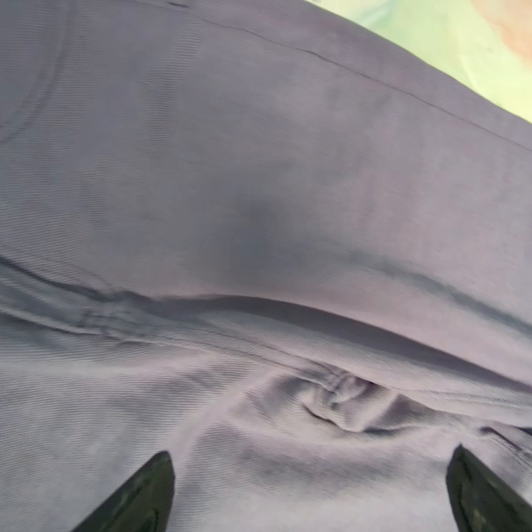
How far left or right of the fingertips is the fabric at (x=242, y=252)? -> left by 4.1cm
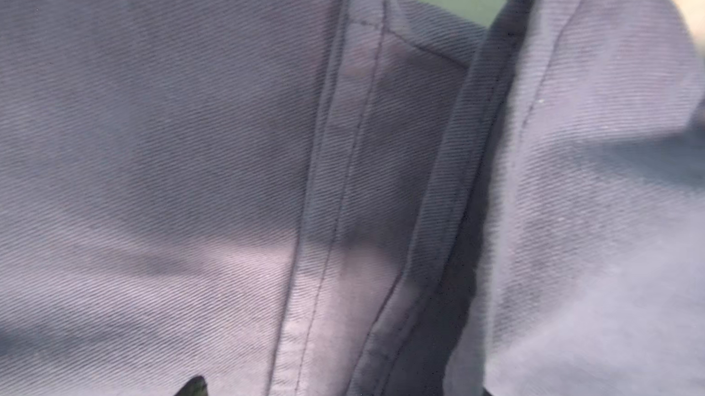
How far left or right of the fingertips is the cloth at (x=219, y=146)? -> left by 4.1cm
